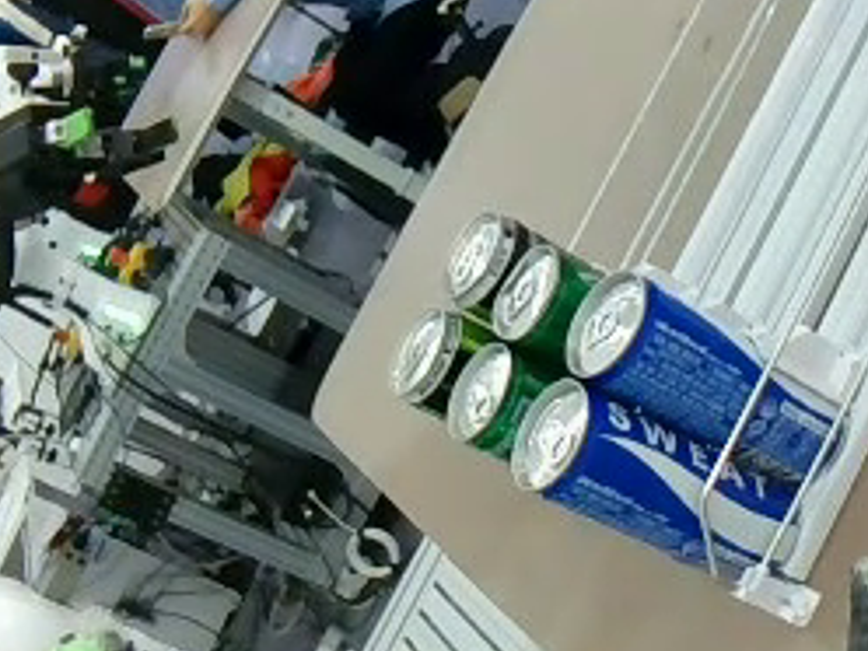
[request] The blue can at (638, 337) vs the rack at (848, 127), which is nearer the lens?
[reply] Depth-wise, of the blue can at (638, 337) and the rack at (848, 127), the nearer is the blue can.
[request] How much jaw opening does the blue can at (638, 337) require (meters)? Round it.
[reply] The estimated width of the blue can at (638, 337) is 0.05 m.
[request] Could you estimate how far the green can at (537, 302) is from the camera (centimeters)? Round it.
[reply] Along the camera's viewing axis, the green can at (537, 302) is 61 cm out.
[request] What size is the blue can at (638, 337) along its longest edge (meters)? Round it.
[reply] Taking its longest dimension, the blue can at (638, 337) measures about 0.14 m.
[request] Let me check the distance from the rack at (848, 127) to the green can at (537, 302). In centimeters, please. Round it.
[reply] The Euclidean distance from the rack at (848, 127) to the green can at (537, 302) measures 22 cm.
